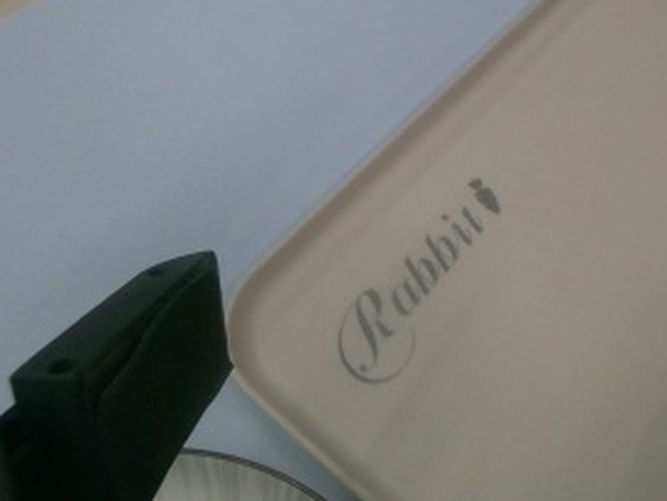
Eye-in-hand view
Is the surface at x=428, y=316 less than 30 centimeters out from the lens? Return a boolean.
true
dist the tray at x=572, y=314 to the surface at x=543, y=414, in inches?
1.7
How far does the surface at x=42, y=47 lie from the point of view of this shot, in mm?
313
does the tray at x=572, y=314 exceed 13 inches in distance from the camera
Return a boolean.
false
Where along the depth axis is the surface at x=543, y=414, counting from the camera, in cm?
18.2
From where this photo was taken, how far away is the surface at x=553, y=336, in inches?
7.7
